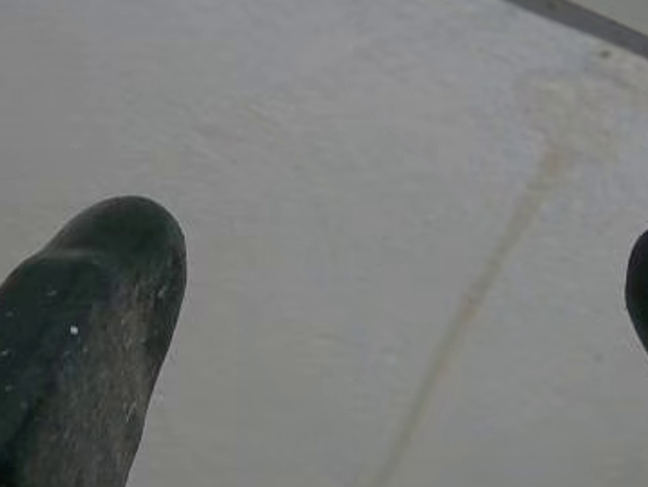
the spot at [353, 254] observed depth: 0.422 meters
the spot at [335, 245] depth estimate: 0.421 meters
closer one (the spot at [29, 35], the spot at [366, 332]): the spot at [29, 35]
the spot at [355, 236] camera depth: 0.415 meters
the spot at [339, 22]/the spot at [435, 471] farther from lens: the spot at [435, 471]
